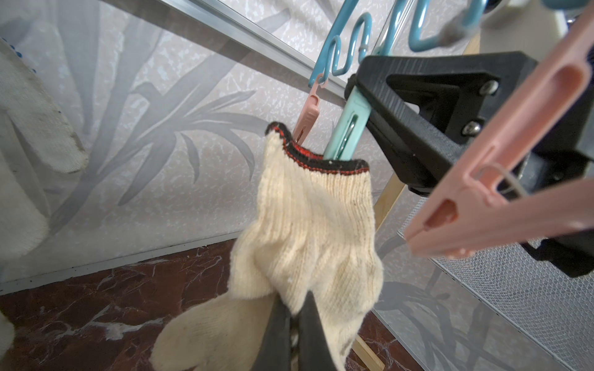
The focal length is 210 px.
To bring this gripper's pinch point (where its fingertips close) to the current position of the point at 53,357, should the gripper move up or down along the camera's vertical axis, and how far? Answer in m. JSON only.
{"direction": "down", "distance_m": 0.134}

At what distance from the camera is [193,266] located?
398 mm

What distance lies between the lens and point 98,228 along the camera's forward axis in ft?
1.094

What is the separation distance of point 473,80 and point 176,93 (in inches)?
13.56

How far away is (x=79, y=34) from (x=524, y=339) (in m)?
0.781

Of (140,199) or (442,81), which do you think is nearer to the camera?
(442,81)

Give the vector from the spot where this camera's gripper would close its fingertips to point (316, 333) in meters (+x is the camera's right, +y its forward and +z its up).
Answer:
(0.007, -0.028, 0.005)

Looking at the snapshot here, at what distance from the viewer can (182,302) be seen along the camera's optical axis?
0.338 metres

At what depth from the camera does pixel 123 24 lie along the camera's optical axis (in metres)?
0.240

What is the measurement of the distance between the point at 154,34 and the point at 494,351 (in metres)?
0.751

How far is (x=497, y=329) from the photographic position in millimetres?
398

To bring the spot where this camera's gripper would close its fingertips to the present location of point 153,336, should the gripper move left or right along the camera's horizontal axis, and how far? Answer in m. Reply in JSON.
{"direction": "left", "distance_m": 0.197}

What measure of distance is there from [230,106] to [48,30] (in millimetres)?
211

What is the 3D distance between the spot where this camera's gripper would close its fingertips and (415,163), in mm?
108

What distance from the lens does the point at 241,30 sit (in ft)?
0.944

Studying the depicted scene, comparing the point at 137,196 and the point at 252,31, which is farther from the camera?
the point at 137,196

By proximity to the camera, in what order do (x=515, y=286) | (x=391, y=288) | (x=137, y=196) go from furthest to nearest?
(x=391, y=288)
(x=515, y=286)
(x=137, y=196)

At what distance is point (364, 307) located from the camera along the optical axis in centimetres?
9.0

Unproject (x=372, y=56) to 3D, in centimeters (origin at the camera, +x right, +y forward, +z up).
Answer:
(4.0, 11.0, 6.3)

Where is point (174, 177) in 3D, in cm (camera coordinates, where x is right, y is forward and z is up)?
(-21.8, 37.4, 1.2)

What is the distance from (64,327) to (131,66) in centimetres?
31.9

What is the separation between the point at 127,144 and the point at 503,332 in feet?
2.358

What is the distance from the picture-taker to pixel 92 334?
265 mm

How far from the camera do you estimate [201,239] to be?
1.594ft

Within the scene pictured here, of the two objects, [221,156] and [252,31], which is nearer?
[252,31]

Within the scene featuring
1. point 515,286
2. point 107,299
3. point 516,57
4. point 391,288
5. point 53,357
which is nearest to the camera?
point 516,57

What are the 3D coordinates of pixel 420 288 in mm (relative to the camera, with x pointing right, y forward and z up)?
(292, 486, -228)
